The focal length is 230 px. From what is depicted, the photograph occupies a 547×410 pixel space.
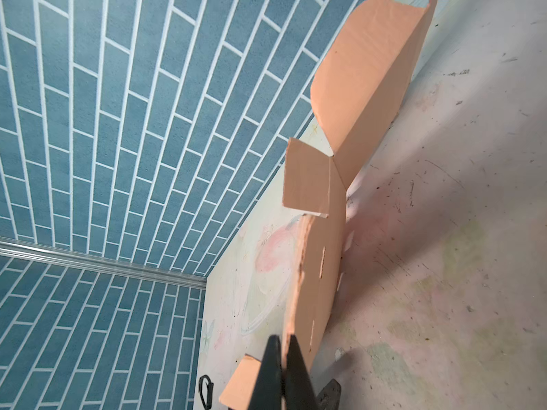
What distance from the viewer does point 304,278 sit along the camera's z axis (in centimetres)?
10.2

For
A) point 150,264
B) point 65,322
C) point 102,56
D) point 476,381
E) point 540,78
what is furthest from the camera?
point 150,264

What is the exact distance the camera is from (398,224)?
245 mm

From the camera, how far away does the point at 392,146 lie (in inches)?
11.21

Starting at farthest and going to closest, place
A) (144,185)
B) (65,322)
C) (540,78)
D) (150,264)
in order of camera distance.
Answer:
(150,264), (65,322), (144,185), (540,78)

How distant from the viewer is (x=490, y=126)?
0.648 ft

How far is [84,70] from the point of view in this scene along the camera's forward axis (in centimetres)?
42.2

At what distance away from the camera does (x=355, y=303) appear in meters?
0.260

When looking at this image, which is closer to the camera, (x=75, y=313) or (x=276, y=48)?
(x=276, y=48)

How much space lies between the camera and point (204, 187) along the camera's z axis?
0.611 metres

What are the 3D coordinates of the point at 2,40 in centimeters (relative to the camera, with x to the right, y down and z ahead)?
(-42.5, -24.2, 38.9)

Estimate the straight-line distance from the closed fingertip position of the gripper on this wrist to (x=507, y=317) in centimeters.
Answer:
17.0

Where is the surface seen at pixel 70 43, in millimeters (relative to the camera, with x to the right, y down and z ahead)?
(-329, -244, 397)

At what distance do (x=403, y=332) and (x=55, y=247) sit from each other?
0.933 meters

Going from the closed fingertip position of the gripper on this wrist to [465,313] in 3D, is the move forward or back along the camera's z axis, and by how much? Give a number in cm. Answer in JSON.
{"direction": "forward", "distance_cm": 7.9}

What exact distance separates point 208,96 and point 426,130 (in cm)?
38.3

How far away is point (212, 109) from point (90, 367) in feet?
2.266

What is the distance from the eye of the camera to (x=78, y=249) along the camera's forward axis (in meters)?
0.732

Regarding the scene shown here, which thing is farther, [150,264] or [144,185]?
[150,264]

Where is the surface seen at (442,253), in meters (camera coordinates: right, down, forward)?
(0.149, 0.040, 0.198)

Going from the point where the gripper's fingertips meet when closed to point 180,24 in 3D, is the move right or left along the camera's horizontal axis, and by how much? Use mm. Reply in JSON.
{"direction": "left", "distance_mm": 150}

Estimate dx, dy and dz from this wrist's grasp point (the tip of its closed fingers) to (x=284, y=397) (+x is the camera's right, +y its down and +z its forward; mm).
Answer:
(2, 1, -24)

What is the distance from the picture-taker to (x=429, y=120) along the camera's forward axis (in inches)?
9.87

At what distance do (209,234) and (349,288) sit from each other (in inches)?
21.65

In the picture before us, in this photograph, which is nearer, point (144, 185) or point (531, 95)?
point (531, 95)

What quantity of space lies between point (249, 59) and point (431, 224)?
1.279 ft

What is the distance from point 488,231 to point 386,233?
3.57 inches
